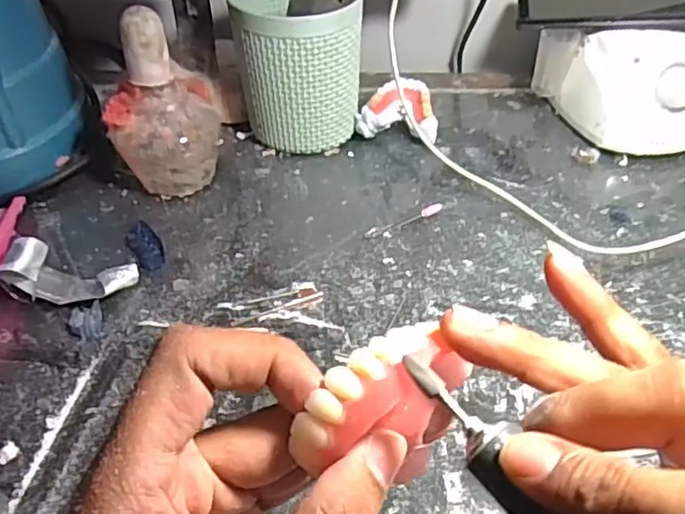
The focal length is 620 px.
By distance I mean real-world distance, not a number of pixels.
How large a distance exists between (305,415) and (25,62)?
15.32 inches

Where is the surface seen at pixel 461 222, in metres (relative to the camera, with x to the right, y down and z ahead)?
(0.085, -0.023, 0.445)

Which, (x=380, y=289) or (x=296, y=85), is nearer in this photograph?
(x=380, y=289)

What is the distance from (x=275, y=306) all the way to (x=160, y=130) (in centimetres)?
14.6

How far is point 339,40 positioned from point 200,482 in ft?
1.188

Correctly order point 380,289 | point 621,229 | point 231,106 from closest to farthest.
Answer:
point 380,289 < point 621,229 < point 231,106

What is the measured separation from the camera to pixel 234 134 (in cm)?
53.5

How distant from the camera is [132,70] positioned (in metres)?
0.422

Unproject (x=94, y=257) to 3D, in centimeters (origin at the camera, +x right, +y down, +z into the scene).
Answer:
(-16.0, 0.3, 41.9)

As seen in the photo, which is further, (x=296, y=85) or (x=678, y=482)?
(x=296, y=85)

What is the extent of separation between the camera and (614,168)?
0.496 meters

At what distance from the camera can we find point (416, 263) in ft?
1.358

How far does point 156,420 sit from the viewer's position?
0.506 ft

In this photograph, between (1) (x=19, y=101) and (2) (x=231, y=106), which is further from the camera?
(2) (x=231, y=106)

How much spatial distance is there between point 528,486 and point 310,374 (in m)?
0.065

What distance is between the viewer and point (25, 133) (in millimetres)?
459

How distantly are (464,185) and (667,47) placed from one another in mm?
192

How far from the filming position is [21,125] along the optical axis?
17.91 inches

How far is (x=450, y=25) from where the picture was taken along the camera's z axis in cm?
61.1

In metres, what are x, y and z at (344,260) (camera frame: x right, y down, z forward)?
(0.002, 0.004, 0.416)

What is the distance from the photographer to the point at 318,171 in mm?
497

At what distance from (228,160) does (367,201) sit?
119 mm

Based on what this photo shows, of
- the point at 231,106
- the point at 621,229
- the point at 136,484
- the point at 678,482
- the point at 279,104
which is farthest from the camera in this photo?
the point at 231,106
